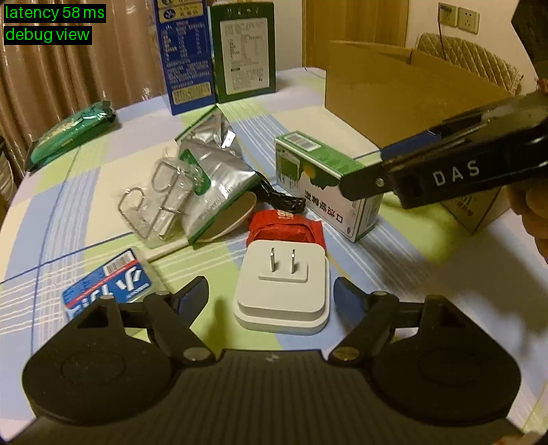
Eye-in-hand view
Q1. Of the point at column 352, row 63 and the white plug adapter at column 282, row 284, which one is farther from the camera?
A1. point at column 352, row 63

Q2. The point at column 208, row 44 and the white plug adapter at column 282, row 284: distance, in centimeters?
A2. 42.3

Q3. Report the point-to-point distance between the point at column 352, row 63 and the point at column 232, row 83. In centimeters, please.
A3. 23.2

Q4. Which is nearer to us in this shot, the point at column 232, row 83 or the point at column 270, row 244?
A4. point at column 270, row 244

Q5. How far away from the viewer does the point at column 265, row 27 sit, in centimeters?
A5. 37.7

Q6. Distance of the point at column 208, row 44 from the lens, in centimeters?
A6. 36.5

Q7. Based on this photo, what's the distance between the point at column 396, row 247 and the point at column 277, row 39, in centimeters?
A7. 79.6

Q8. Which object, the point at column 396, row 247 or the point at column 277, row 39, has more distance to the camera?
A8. point at column 277, row 39

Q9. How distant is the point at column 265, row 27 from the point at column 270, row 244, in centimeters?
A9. 42.3

